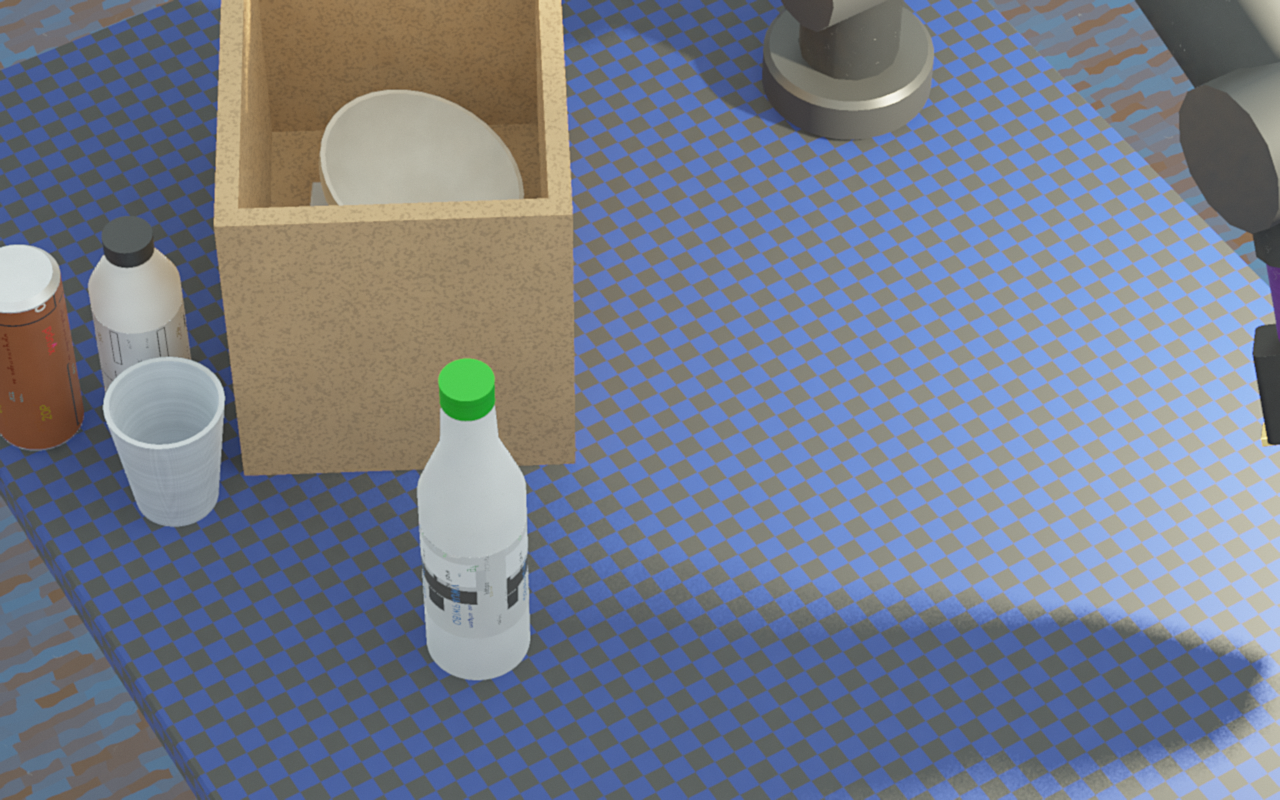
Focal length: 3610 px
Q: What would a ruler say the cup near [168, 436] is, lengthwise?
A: 0.10 m
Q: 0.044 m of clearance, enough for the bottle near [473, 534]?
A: no
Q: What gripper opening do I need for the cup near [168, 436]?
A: 0.06 m
